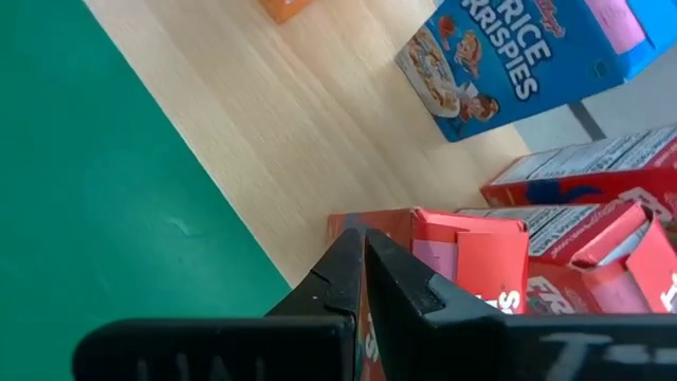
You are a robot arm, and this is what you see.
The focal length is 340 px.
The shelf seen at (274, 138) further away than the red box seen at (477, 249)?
yep

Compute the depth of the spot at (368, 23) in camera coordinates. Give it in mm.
Roughly 234 mm from the viewpoint.

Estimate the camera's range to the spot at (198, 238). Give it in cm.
The depth is 33.7 cm.

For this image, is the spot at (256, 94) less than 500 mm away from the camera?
yep

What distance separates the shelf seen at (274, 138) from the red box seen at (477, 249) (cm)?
Best guess: 14.9 cm.

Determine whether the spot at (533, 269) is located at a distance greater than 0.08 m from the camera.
yep

